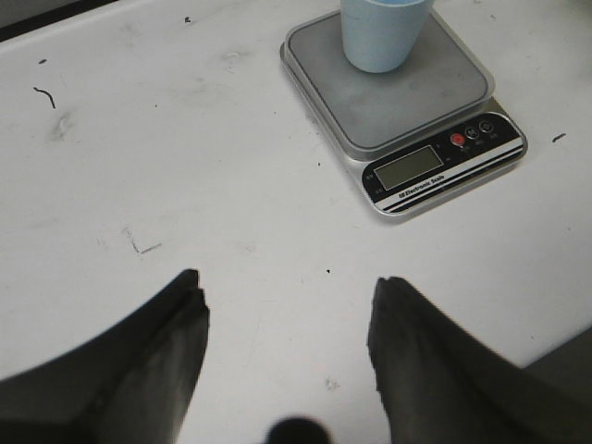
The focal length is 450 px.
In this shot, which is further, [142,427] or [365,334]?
[365,334]

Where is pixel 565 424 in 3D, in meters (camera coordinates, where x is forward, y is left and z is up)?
(0.063, -0.037, -0.031)

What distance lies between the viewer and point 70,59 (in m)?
0.451

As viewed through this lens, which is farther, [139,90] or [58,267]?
[139,90]

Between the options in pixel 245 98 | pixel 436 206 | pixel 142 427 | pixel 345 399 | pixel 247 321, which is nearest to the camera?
pixel 142 427

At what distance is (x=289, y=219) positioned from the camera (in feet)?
1.230

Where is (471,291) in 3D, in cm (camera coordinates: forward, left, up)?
(34.7, -13.3, -6.9)

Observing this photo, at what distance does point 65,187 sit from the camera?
390 millimetres

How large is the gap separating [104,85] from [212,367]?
28.3cm

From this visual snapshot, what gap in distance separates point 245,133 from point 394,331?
12.86 inches

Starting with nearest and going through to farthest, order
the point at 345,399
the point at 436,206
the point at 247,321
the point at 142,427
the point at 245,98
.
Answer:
the point at 142,427 → the point at 345,399 → the point at 247,321 → the point at 436,206 → the point at 245,98

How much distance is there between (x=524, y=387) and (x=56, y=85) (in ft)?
1.551

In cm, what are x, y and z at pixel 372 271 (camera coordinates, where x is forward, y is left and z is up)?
(35.5, -5.9, -5.5)

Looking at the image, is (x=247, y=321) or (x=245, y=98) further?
(x=245, y=98)

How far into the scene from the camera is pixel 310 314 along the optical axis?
34.1 cm

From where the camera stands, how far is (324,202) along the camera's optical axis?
15.02 inches

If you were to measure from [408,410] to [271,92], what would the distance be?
369 millimetres

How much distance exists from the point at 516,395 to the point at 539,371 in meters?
0.299

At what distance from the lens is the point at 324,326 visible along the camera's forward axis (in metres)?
0.338

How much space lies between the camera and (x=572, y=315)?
0.339 m

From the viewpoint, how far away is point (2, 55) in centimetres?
45.5

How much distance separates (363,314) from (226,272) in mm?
110

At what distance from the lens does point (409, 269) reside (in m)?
0.356
